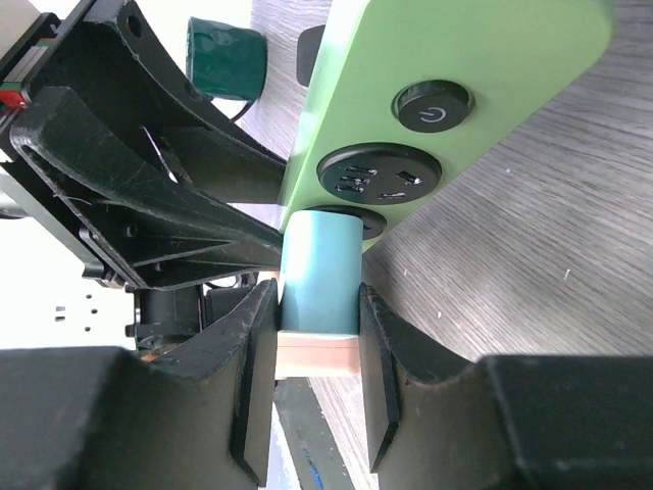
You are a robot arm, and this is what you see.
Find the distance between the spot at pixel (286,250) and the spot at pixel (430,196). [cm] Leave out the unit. 5.4
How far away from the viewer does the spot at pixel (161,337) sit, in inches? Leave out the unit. 16.1
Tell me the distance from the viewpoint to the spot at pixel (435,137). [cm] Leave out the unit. 9.6
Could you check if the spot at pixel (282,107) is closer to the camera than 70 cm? yes
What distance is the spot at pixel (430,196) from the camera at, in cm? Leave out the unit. 12.7
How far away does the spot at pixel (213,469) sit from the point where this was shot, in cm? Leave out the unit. 6.6
